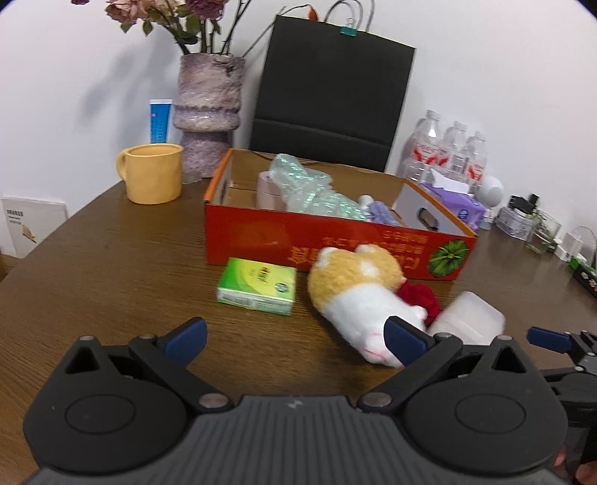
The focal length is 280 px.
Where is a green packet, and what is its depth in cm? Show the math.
Pixel: (253, 285)
Edges: (220, 279), (295, 292)
Apparent span = √((295 - 220)² + (292 - 279)²) = 76 px
Physical span ≈ 6.7 cm
Distance from the camera = focal length · physical span / apparent span = 280 · 6.7 / 76 = 24.7 cm
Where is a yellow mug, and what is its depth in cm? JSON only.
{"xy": [150, 171], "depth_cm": 35.3}
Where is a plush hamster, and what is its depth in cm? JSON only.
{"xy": [351, 287], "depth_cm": 21.6}
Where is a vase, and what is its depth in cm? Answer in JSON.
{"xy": [210, 80], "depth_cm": 40.0}
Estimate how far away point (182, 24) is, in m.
0.357
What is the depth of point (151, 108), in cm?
44.2
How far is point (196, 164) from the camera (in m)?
0.491
